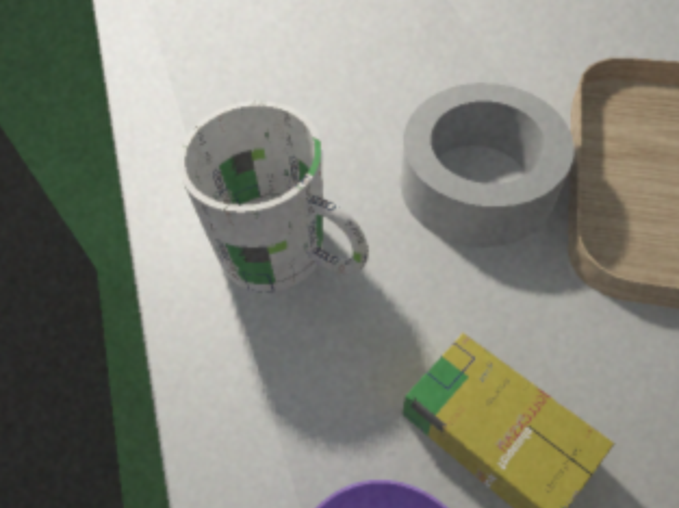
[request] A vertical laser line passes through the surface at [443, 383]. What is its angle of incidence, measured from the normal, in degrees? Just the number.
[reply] 0
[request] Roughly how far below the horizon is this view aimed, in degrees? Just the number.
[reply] 58
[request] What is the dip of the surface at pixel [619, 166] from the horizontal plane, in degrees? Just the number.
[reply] 0
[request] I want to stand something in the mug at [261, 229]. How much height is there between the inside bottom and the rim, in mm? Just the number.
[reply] 100
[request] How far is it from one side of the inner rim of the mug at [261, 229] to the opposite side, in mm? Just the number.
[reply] 80
